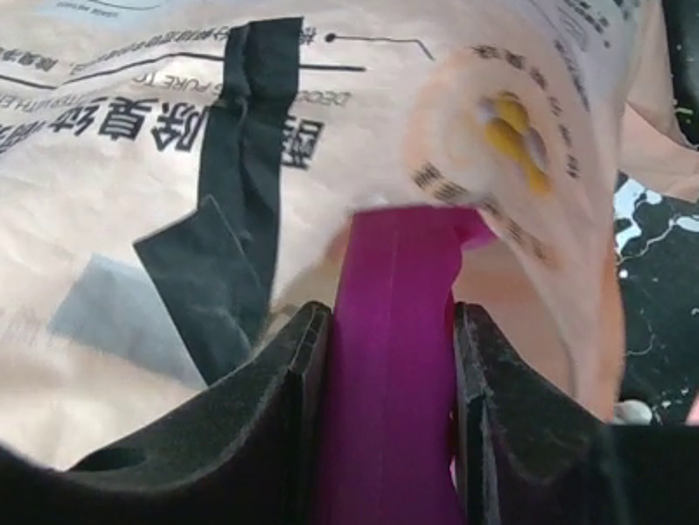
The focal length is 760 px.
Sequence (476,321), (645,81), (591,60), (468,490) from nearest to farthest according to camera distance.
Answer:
(468,490) < (476,321) < (591,60) < (645,81)

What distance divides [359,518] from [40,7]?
0.18m

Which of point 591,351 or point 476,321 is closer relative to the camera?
point 476,321

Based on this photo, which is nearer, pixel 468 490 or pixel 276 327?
pixel 468 490

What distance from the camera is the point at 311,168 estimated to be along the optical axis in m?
0.14

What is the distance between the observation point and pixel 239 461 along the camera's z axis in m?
0.07

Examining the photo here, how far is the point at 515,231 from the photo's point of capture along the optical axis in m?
0.14

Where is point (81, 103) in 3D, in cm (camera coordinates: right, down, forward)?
(-5.9, -3.5, 17.2)

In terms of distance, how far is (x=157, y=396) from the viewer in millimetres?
134

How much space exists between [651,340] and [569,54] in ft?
0.70

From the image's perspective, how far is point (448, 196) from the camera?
13.6 centimetres

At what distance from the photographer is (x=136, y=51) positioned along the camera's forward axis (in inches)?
7.24

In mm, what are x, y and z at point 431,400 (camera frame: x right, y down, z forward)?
(12, 20, 112)

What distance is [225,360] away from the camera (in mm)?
136

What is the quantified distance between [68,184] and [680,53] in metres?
0.22

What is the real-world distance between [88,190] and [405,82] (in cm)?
6.7

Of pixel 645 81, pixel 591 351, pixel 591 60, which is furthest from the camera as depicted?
pixel 645 81

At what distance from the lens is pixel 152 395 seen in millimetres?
135

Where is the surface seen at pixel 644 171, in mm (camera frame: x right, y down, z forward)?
(118, -36, 289)

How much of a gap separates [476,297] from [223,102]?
0.214ft

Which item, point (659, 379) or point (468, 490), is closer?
point (468, 490)

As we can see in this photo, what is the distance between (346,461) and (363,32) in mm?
89

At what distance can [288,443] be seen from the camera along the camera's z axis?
9.4cm
